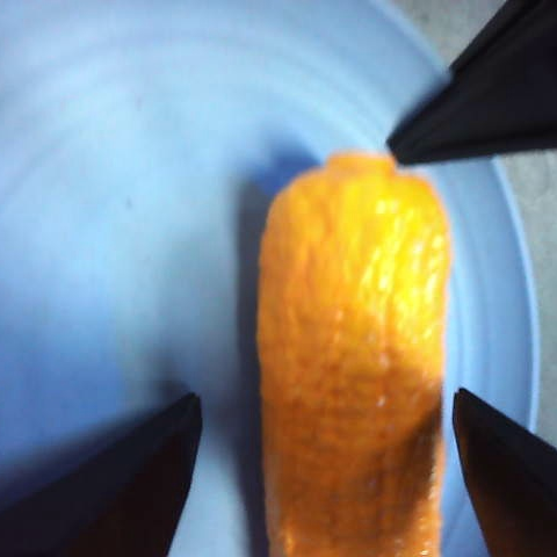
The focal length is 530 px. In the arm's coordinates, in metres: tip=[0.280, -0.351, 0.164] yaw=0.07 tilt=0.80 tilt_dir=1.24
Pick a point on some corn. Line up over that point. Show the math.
Corn: at (349, 371)
Spot straight below the gripper: (333, 405)
Error right in the image ≈ -0.002 m
Error up in the image ≈ 0.005 m
Image right, in the arm's axes = (cos(yaw), sin(yaw)) = (cos(0.07), sin(0.07)) = (0.998, 0.070)
Image up, in the arm's axes = (-sin(yaw), cos(yaw)) = (-0.070, 0.998)
Move = error right × image right + error up × image up = -0.002 × (0.998, 0.070) + 0.005 × (-0.070, 0.998) = (-0.002, 0.005) m
Target = tip + move = (0.280, -0.351) + (-0.002, 0.005) = (0.278, -0.346) m
Length of the move = √((-0.002)² + 0.005²) = 0.005 m
Already lined up (within 0.02 m)? 0.005 < 0.02, so yes
